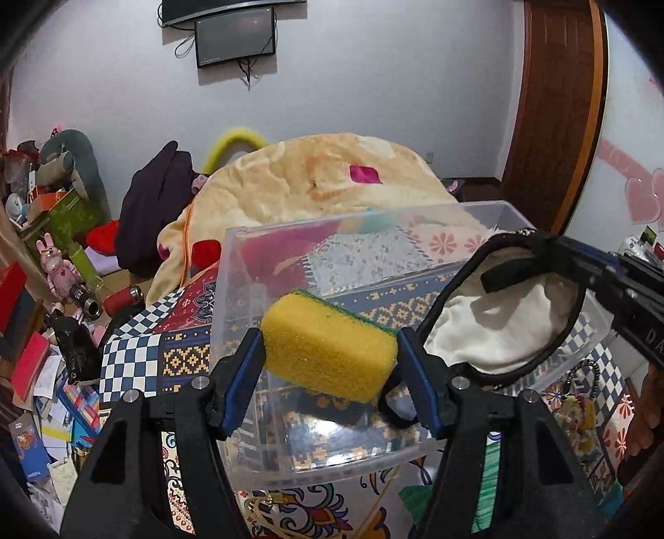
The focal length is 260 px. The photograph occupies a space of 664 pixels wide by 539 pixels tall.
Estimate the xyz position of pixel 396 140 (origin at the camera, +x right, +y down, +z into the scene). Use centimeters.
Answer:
(42.8, -84.9, 151.4)

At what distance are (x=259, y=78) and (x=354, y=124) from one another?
628 mm

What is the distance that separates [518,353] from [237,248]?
0.676ft

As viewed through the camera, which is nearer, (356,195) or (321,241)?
(321,241)

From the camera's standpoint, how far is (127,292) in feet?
1.756

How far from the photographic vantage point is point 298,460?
129 millimetres

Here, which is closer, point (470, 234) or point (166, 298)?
point (470, 234)

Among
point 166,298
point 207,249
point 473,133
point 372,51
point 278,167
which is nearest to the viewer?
point 166,298

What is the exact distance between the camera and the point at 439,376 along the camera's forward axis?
0.255ft

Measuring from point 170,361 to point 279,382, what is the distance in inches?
4.07

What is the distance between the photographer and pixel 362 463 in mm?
75

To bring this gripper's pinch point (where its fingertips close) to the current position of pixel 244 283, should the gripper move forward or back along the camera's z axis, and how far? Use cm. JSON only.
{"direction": "forward", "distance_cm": 5.0}

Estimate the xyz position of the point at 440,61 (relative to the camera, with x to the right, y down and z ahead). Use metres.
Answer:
(0.705, -1.356, 1.148)

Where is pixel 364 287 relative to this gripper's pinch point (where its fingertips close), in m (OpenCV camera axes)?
(0.029, -0.017, 0.101)

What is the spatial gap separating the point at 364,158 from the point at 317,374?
68.6cm

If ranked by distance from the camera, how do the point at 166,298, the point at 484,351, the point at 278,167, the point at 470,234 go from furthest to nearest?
the point at 278,167
the point at 166,298
the point at 470,234
the point at 484,351

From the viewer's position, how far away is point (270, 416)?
0.489ft

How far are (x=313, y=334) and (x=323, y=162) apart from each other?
63.0 centimetres

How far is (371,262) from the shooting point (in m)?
0.224

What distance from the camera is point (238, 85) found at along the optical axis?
102.3 cm

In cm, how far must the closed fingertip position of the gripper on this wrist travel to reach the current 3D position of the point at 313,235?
8.5

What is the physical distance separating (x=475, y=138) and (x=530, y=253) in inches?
83.26

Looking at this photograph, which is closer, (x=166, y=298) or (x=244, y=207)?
(x=166, y=298)

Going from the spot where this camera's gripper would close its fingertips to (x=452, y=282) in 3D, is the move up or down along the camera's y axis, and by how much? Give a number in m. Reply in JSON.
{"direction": "up", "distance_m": 0.025}

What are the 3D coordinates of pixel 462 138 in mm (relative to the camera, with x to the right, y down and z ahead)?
(1013, -1007, 1614)

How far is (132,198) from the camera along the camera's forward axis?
58.3 centimetres

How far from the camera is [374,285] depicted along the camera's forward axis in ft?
0.765
